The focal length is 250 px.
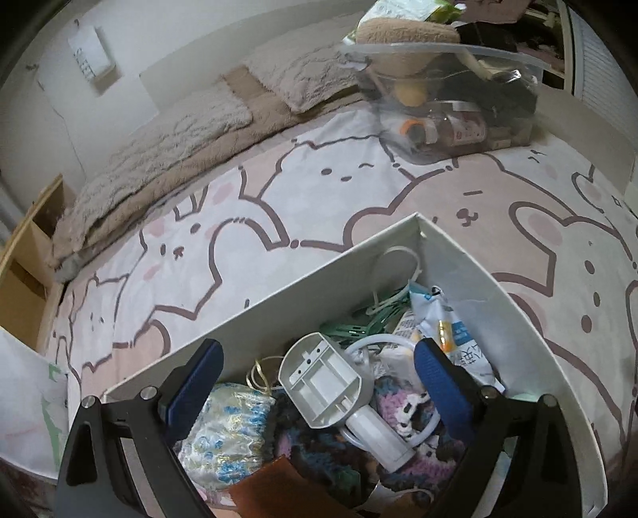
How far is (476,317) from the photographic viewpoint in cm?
13.6

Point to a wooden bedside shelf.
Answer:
(24, 271)

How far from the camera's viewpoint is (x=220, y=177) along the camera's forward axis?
48.8cm

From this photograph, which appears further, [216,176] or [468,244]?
[216,176]

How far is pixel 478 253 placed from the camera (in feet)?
0.78

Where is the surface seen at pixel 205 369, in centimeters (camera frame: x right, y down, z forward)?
(-4.5, 3.9, 8.7)

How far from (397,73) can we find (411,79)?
0.02m

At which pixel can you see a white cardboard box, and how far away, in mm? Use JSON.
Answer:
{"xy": [302, 295], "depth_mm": 154}

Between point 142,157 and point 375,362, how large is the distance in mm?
736

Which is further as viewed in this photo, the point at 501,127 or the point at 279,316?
the point at 501,127

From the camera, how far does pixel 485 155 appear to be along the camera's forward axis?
1.041 feet

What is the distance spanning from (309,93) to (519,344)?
68.4 centimetres

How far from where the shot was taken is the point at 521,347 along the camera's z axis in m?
0.10

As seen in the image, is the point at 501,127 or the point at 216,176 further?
the point at 216,176

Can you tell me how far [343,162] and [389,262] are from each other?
0.29 meters

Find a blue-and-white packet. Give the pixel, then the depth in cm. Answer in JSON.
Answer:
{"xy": [450, 339], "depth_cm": 11.6}

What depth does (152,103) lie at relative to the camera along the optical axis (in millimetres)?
629

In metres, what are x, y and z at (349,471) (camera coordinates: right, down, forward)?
(0.020, 0.122, 0.112)

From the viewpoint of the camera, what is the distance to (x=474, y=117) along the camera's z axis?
273mm

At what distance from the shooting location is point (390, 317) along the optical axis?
171mm
